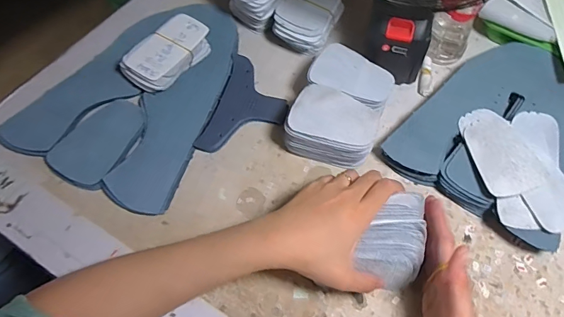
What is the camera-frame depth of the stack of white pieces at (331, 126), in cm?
44.1
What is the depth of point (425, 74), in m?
0.52
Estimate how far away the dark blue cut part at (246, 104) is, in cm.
48.3
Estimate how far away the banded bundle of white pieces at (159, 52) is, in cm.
48.9
